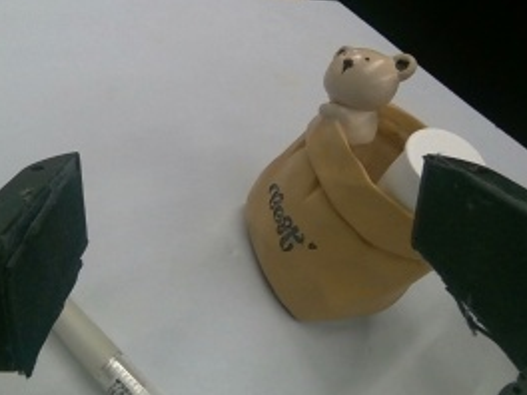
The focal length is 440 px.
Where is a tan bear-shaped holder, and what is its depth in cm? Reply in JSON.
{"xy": [328, 226], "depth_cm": 16.4}
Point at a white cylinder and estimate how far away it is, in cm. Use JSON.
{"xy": [430, 140], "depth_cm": 14.0}
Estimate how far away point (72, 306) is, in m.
0.153
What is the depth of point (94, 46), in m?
0.286
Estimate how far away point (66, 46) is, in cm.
27.4
